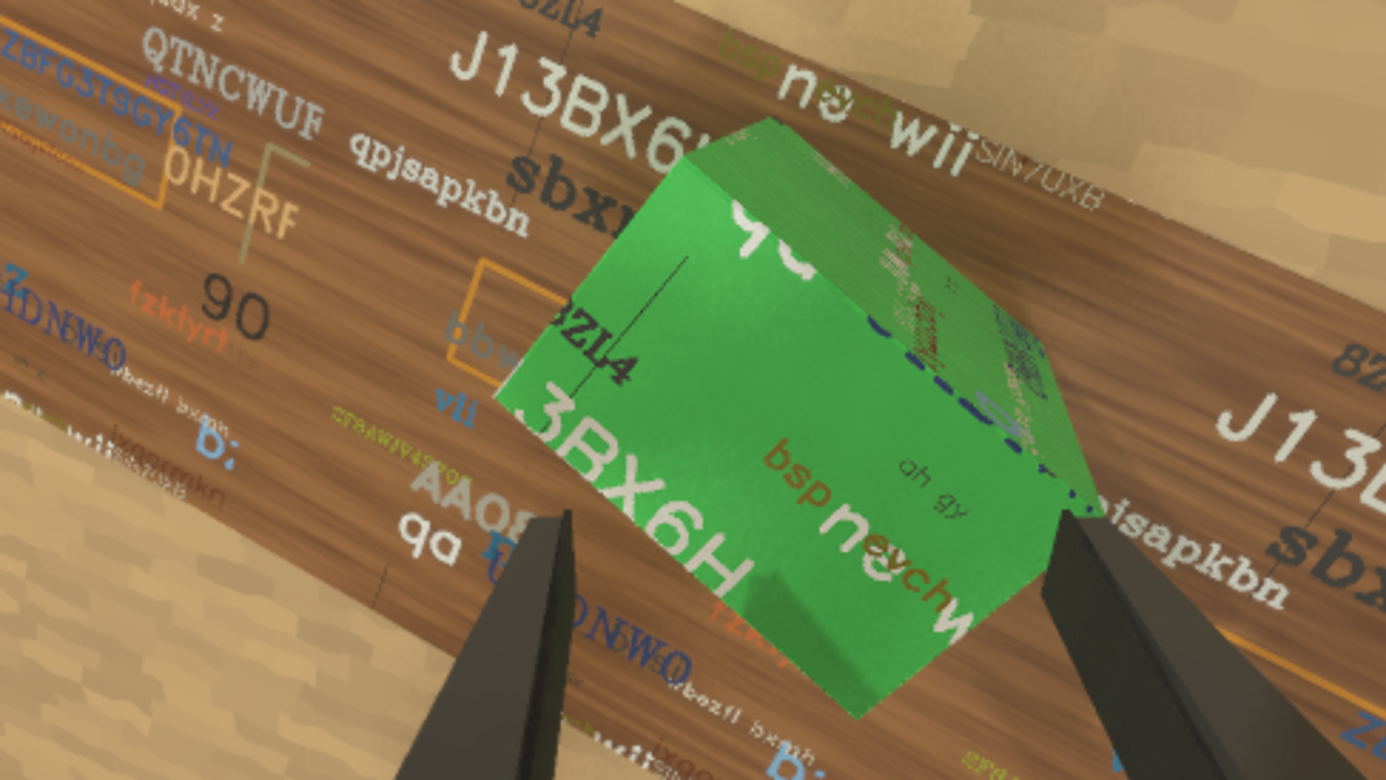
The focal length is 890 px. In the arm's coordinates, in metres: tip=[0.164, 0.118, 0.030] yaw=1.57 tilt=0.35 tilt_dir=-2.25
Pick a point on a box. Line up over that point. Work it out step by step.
Box: pixel (809, 414)
Going straight down, the gripper lands at: (833, 463)
Offset right in the picture ≈ -0.004 m
Offset up in the picture ≈ 0.009 m
Picture right, in the arm's axes = (cos(yaw), sin(yaw)) = (cos(1.57), sin(1.57)) = (0.001, 1.000)
Picture up, in the arm's axes = (-sin(yaw), cos(yaw)) = (-1.000, 0.001)
Move = offset right × picture right + offset up × picture up = -0.004 × (0.001, 1.000) + 0.009 × (-1.000, 0.001) = (-0.009, -0.004) m
Target = tip + move = (0.164, 0.118) + (-0.009, -0.004) = (0.155, 0.114) m
Distance to move = √((-0.009)² + (-0.004)²) = 0.010 m
Lined up before the move (within 0.02 m)? 0.010 < 0.02, so yes
